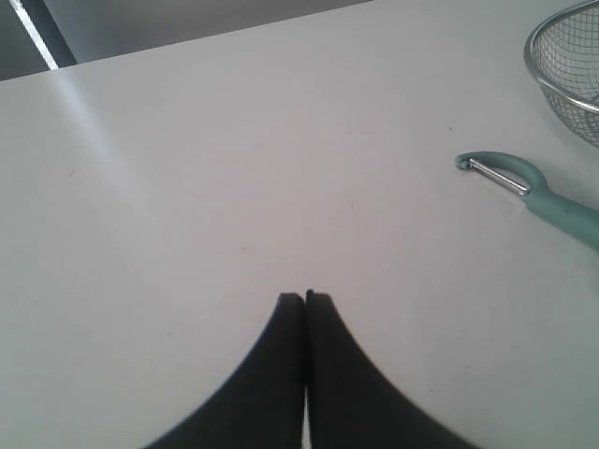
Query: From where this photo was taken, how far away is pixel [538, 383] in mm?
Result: 227 millimetres
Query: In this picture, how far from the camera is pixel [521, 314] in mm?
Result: 257 millimetres
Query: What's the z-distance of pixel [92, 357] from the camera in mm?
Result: 287 millimetres
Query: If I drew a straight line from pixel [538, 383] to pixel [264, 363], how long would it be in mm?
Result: 199 millimetres
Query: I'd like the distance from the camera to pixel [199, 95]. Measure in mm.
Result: 561 millimetres
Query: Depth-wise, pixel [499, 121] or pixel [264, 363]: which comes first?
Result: pixel [264, 363]
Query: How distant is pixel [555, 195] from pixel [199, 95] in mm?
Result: 404 millimetres
